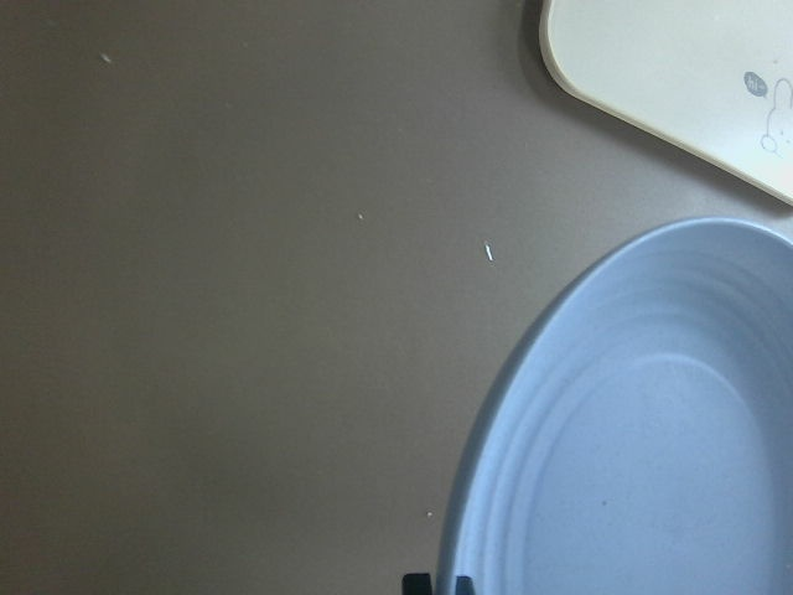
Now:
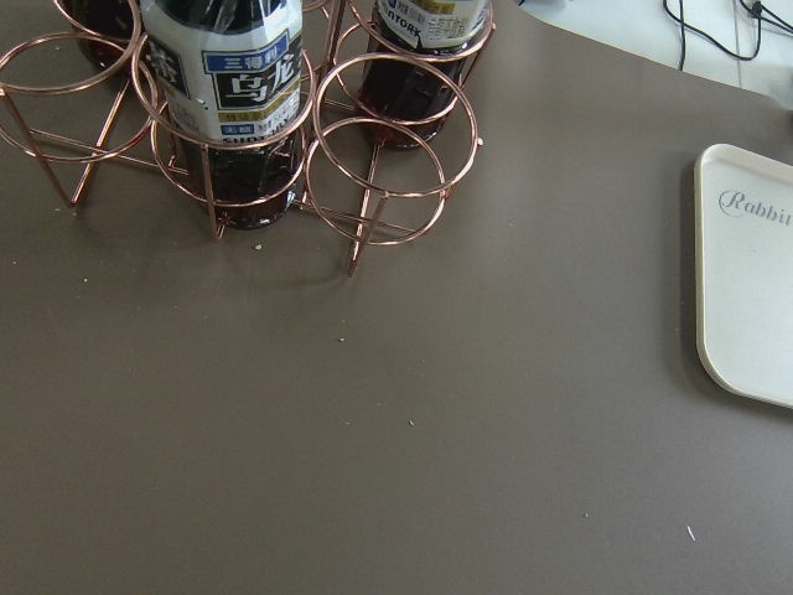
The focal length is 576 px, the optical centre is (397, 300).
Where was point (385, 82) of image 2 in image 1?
out of view
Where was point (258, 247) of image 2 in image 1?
out of view
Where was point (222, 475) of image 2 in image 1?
out of view
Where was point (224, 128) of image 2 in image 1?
out of view
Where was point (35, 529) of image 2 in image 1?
out of view
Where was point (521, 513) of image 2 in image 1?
[163, 115]
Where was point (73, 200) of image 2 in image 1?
out of view
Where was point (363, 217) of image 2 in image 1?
out of view
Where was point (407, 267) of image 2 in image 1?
out of view
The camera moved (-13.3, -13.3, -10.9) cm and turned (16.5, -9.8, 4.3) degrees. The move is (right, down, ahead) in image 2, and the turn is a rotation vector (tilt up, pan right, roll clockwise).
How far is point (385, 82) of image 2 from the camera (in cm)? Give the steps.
Same point in image 1: out of view, so can't triangulate
Depth by eye ≈ 38.3 cm
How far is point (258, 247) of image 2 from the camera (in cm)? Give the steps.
Same point in image 1: out of view, so can't triangulate
Depth by eye ≈ 38.2 cm
